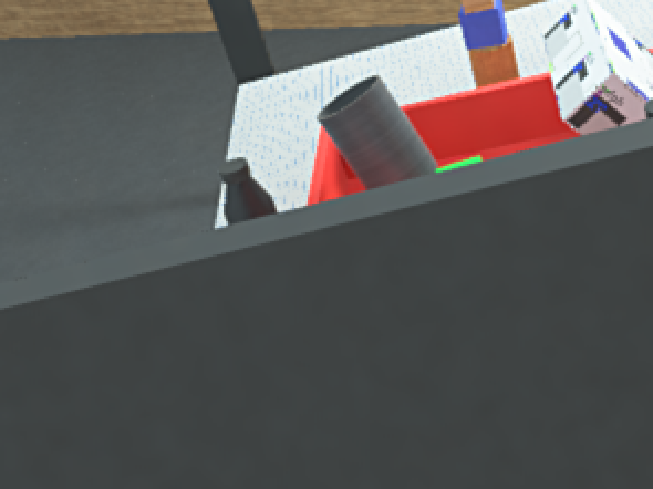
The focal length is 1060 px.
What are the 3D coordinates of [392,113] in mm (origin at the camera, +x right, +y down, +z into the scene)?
(67, -131, 1067)

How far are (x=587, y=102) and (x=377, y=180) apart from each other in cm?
23.0

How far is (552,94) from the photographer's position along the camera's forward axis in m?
1.183

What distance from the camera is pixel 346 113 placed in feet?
3.452

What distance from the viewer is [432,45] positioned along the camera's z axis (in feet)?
5.043

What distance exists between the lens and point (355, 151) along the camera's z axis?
1072mm

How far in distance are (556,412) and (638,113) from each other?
0.591m

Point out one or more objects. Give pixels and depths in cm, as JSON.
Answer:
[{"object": "mug", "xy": [375, 136], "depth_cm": 106.0}, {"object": "block", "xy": [483, 27], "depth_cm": 126.8}]

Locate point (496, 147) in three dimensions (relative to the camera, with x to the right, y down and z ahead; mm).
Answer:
(196, -112, 1224)

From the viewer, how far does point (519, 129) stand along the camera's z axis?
120.9 centimetres

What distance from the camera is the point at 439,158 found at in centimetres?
123.7

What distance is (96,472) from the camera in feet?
1.471

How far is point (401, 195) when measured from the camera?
38.8 cm
